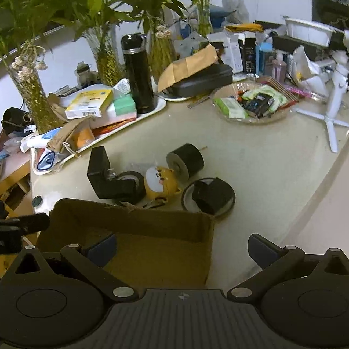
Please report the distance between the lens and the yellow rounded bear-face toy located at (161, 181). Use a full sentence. From where the picture was taken, the yellow rounded bear-face toy located at (161, 181) is about 12.5 inches away.
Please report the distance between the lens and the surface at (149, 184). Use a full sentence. From where the picture was taken, the surface at (149, 184) is about 12.5 inches away.
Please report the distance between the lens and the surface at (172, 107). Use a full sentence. From where the picture was taken, the surface at (172, 107) is about 23.1 inches away.
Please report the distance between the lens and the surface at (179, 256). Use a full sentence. From where the picture was taken, the surface at (179, 256) is about 10.3 inches away.
